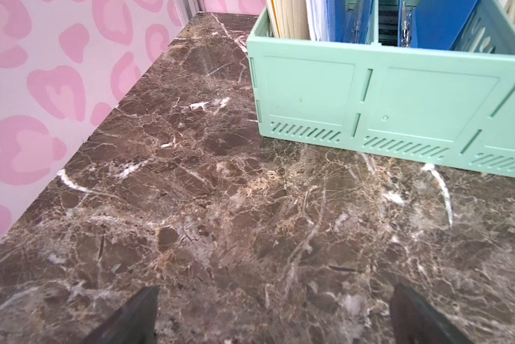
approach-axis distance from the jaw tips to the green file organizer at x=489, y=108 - 8.9 cm
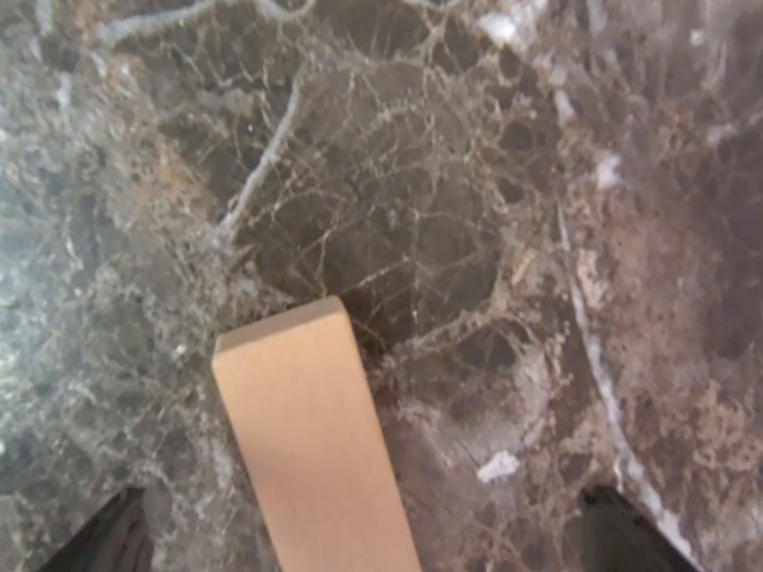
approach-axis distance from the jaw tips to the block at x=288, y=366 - 2.2 cm
